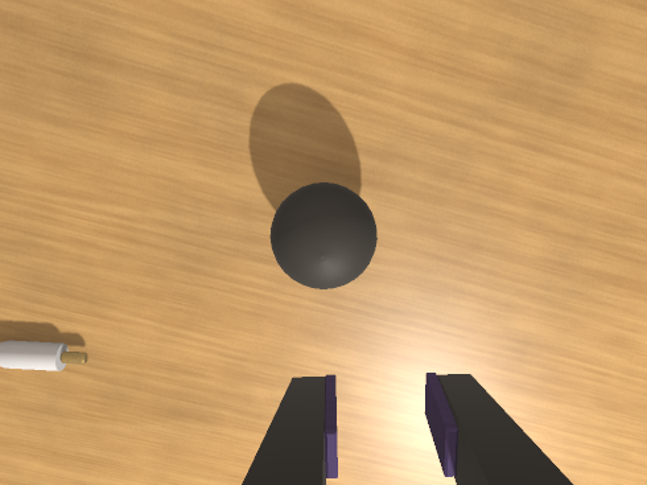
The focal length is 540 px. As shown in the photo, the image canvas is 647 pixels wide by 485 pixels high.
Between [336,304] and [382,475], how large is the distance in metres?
0.106

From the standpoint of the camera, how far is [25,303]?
0.799 feet

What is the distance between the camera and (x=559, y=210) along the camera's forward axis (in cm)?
22.3

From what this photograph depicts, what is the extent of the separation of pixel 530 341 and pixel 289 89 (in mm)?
156

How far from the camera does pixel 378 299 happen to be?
0.789 ft

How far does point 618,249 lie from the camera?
0.229m

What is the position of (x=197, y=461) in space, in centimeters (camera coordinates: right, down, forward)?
(-6.6, 11.4, 28.0)

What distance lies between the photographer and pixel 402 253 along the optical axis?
231 millimetres

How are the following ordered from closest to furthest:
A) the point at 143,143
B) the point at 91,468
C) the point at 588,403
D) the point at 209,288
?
the point at 143,143, the point at 209,288, the point at 588,403, the point at 91,468

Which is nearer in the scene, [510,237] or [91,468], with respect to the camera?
[510,237]

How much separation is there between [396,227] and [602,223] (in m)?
0.086

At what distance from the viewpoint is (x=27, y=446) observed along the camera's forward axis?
0.909 feet

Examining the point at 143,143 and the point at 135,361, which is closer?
the point at 143,143

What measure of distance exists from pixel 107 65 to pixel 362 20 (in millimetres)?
96

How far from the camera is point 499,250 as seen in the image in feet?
0.755

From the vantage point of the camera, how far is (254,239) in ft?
0.753

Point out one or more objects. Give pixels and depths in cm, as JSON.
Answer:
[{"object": "ball", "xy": [324, 235], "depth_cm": 18.6}, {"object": "plug", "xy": [34, 356], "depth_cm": 24.1}]

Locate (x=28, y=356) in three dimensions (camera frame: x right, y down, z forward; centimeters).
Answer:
(-13.2, 5.1, 24.1)
